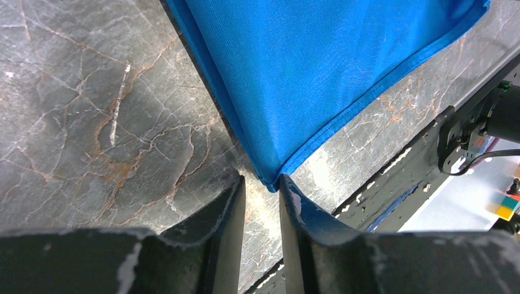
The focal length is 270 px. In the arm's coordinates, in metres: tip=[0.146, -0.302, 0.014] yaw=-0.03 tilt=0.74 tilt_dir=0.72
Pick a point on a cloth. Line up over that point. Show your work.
Cloth: pixel (300, 59)
Going straight down, the gripper lands at: (258, 179)
Offset right in the image ≈ 0.027 m
Offset up in the image ≈ 0.064 m
Image right, in the arm's axes = (cos(yaw), sin(yaw)) = (cos(-0.03), sin(-0.03)) = (1.000, -0.030)
Image up, in the arm's axes = (-sin(yaw), cos(yaw)) = (0.030, 1.000)
Move = offset right × image right + offset up × image up = 0.027 × (1.000, -0.030) + 0.064 × (0.030, 1.000) = (0.029, 0.063) m
New position = tip + move = (0.146, -0.302) + (0.029, 0.063) = (0.175, -0.239) m
Length of the move = √(0.029² + 0.063²) = 0.069 m
Already lined up (within 0.02 m)? 0.069 ≥ 0.02, so no
